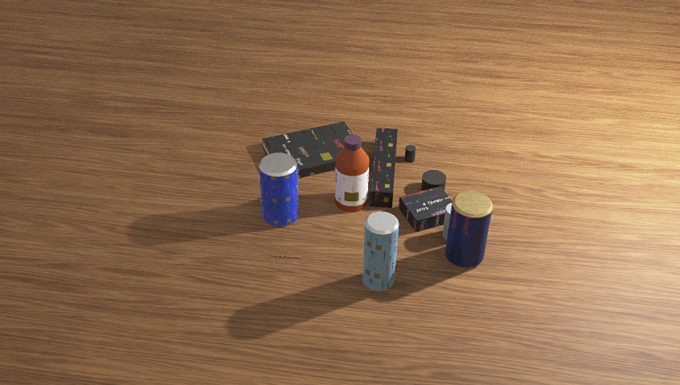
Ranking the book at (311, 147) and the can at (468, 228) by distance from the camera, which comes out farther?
The book.
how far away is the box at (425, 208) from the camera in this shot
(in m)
1.37 m.
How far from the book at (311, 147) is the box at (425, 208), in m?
0.28 m.
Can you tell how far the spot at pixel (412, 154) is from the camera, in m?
1.51 m.
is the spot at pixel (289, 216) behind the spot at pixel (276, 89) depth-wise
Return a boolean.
False
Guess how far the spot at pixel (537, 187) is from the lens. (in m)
1.47 m.
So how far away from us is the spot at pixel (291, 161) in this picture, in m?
1.32 m.
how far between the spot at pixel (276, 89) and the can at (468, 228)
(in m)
0.67 m.
